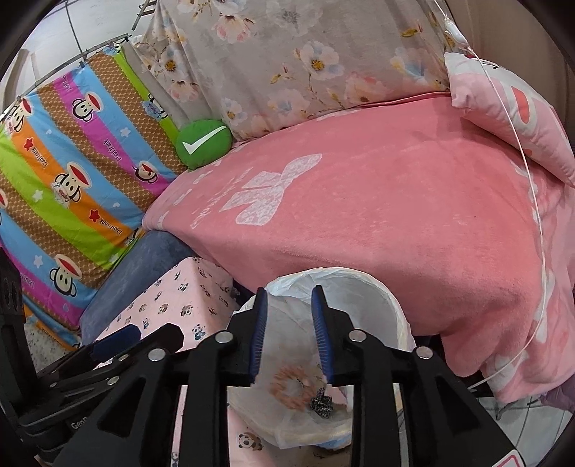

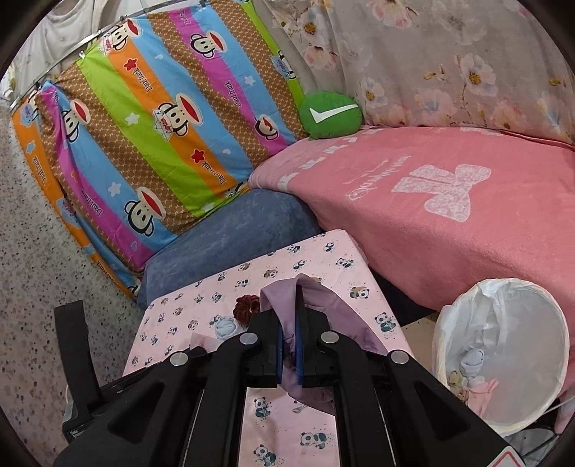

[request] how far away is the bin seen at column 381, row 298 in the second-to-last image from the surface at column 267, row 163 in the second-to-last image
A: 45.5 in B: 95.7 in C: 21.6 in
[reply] C
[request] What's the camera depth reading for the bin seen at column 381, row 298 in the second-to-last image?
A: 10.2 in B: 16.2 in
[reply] A
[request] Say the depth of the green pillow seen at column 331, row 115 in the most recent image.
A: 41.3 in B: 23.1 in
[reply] A
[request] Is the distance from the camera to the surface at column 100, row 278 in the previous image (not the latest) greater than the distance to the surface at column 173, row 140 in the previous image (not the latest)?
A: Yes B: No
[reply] B
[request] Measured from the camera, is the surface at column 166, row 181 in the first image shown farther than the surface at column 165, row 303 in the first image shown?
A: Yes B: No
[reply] A
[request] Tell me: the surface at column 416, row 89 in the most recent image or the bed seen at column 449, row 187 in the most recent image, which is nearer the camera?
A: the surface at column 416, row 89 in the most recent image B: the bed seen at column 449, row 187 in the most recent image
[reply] B
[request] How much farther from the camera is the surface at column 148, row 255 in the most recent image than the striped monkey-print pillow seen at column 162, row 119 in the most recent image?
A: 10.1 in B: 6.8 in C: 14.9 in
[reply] B
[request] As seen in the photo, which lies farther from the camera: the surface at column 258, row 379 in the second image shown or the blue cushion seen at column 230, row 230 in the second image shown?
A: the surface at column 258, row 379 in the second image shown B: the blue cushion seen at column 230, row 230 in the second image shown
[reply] B
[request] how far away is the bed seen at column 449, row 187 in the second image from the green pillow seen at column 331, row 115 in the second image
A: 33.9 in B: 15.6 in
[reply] A
